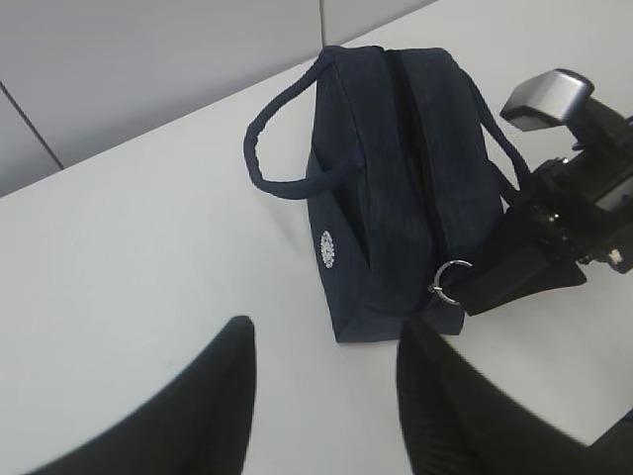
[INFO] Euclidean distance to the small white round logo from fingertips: 0.32 metres
